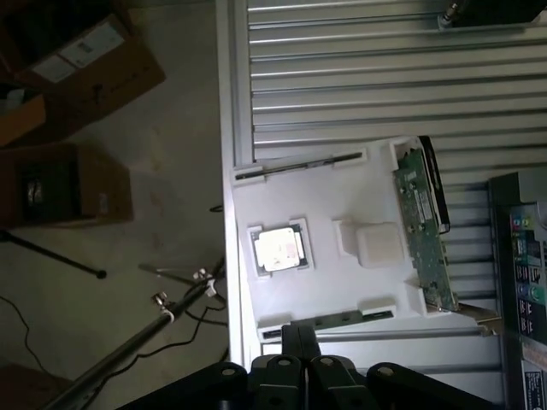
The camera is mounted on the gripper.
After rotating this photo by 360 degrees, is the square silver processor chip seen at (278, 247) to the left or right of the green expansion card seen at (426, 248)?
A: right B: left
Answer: B
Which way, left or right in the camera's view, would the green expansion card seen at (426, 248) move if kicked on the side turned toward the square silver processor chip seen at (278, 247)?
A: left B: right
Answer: B
